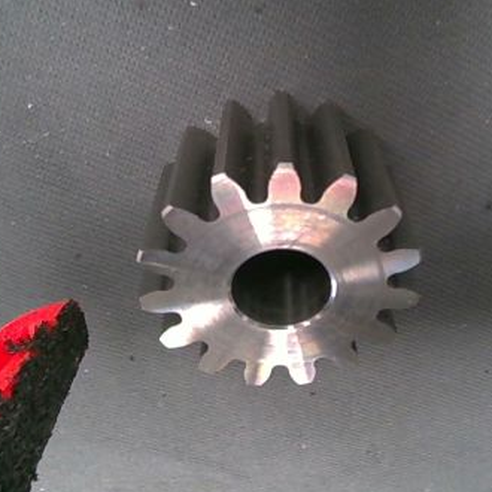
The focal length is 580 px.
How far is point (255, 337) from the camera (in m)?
0.09
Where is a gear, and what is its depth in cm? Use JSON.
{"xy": [249, 287], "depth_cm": 9.1}
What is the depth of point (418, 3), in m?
0.09
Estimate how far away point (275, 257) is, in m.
0.09
